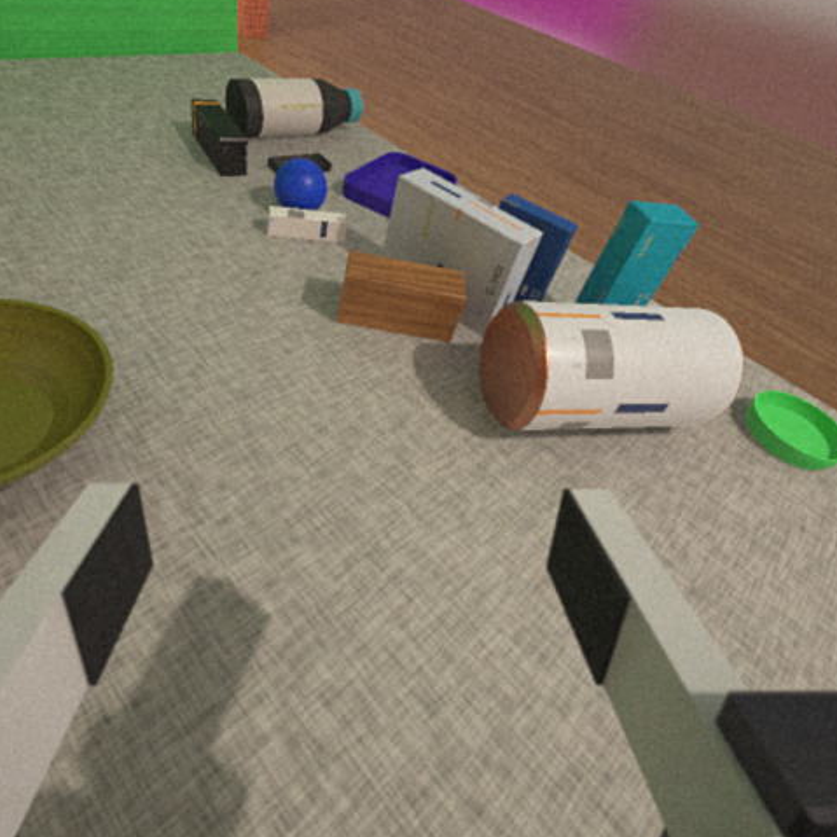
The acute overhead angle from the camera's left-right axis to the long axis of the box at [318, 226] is 11°.
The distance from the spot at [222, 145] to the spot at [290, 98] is 4 inches.
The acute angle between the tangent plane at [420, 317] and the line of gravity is 0°.
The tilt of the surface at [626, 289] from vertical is 0°.
